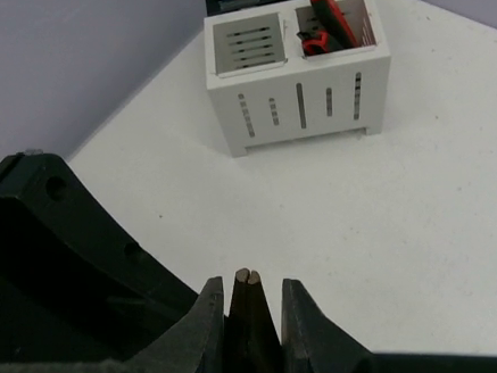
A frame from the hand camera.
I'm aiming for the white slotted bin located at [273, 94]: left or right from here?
right
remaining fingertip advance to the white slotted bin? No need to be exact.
0.33 m
